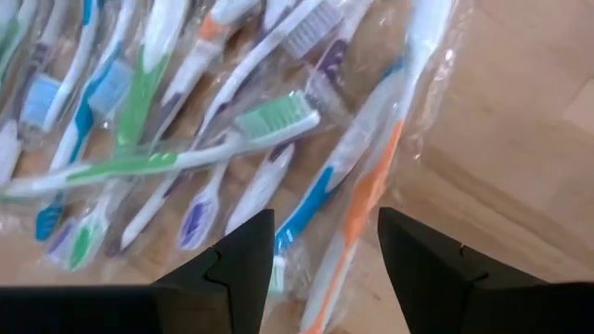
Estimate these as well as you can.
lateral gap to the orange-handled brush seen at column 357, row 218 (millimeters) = 15 to the right
